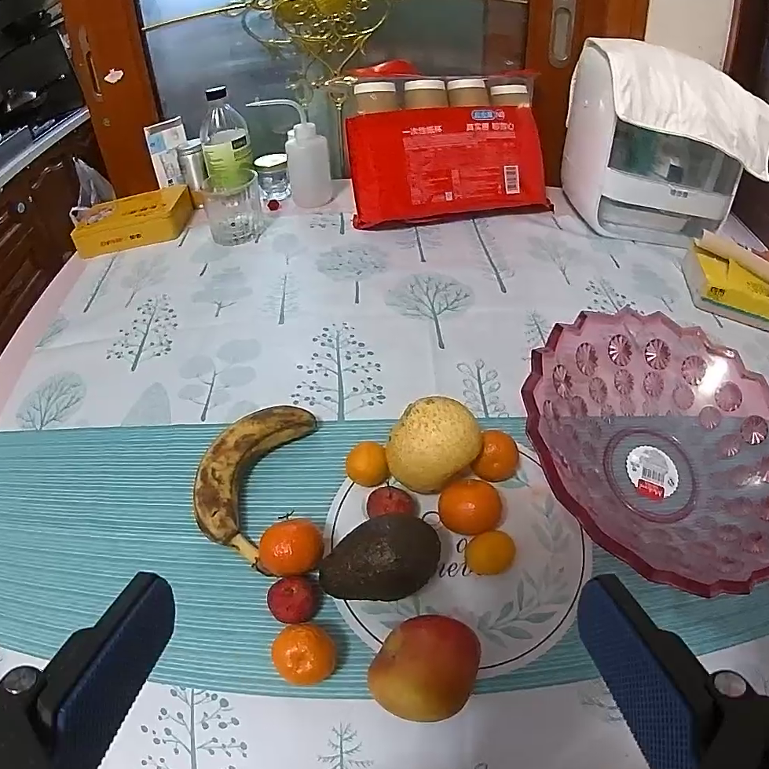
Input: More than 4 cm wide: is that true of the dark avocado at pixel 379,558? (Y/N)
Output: Y
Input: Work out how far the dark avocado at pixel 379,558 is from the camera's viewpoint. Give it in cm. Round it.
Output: Approx. 30 cm
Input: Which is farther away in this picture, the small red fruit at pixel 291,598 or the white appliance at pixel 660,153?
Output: The white appliance
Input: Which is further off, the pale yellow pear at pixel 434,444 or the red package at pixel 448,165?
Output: The red package
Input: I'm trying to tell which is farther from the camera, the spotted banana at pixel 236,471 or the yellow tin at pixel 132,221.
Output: The yellow tin
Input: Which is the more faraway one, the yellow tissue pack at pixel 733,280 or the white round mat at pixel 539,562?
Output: The yellow tissue pack
